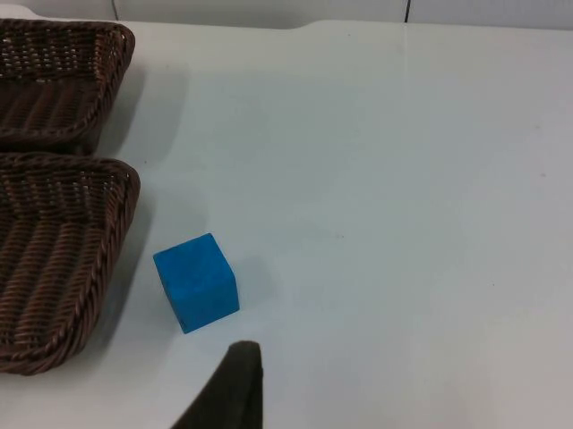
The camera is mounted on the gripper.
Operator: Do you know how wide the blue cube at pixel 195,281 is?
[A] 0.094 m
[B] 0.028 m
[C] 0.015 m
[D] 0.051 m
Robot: [D] 0.051 m
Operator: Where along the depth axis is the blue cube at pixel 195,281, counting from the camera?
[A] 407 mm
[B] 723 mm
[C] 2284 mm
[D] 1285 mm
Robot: [A] 407 mm
